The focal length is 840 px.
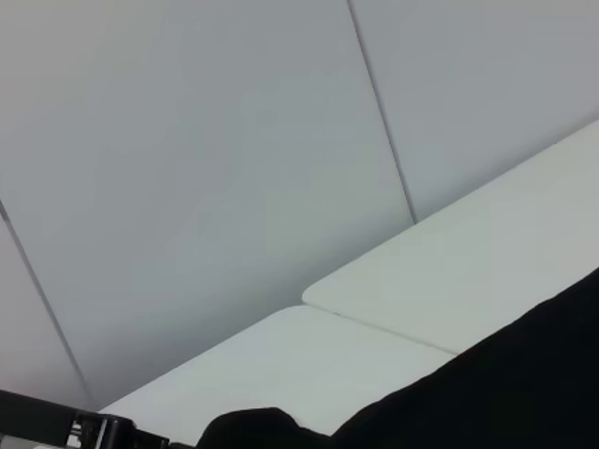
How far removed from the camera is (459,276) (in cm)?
76.4

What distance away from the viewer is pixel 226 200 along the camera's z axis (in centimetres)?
84.3

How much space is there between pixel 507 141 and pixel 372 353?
1.345 feet

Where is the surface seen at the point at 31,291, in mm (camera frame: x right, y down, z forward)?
(-248, 62, 779)

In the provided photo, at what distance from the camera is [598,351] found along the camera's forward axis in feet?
1.867

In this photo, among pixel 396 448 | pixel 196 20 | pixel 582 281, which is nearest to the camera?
pixel 396 448

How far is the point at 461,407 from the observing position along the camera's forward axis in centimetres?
55.7

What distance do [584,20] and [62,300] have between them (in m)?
0.675

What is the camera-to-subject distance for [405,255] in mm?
854

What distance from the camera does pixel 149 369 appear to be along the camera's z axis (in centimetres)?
83.9

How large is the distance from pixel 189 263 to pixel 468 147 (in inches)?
13.77

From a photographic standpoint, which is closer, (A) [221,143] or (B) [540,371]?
(B) [540,371]

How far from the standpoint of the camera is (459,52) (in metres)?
0.940

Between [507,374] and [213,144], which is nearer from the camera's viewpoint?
[507,374]

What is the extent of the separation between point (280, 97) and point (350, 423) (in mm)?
374

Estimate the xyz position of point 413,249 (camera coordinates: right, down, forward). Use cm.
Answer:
(11.5, 2.5, 85.8)

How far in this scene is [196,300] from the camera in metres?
0.847

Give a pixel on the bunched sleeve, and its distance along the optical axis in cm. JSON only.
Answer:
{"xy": [245, 445], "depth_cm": 58.1}

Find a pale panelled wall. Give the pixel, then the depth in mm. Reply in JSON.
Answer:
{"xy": [238, 109], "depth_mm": 832}
